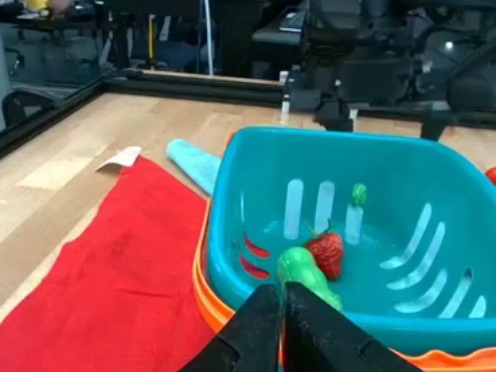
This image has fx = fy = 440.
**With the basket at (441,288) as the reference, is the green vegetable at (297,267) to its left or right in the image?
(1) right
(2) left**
(2) left

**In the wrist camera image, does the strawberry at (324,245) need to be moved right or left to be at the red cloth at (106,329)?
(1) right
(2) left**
(2) left

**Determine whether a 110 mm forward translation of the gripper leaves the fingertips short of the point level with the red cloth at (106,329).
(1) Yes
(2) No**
(1) Yes

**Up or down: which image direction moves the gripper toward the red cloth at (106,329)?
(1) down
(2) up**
(1) down

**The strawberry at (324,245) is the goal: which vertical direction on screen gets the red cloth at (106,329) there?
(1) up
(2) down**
(1) up

